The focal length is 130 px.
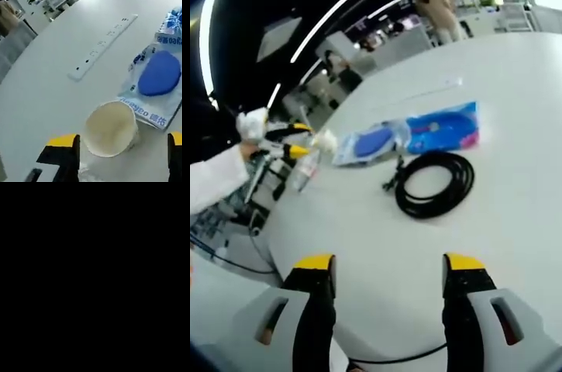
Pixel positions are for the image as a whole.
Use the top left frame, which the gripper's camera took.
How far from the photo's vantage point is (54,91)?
1.201 feet

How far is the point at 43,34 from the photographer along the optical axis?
68.6 centimetres

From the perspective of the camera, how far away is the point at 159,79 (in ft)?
0.706

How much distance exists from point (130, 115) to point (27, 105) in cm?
37.1

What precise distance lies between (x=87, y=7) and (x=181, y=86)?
639 mm

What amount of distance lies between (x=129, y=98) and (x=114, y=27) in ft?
0.864

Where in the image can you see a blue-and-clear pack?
(162, 72)

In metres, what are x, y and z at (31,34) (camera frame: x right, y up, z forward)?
(-0.451, 0.381, 0.800)

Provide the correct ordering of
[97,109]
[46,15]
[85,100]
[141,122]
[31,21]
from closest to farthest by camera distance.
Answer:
[97,109] → [141,122] → [85,100] → [31,21] → [46,15]

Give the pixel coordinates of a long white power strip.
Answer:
(105,46)

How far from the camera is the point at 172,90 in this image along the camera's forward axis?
0.646 ft

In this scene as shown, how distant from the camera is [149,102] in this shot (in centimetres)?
21.2

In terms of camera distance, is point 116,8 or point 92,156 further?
point 116,8

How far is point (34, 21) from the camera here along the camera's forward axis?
239.5 cm

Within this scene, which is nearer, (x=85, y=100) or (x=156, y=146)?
(x=156, y=146)

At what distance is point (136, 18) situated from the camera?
0.355 m

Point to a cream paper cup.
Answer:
(111, 129)

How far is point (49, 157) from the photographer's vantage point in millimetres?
81

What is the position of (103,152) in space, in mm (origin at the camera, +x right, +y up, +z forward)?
(11, -76, 149)

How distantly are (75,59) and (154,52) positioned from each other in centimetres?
23.4
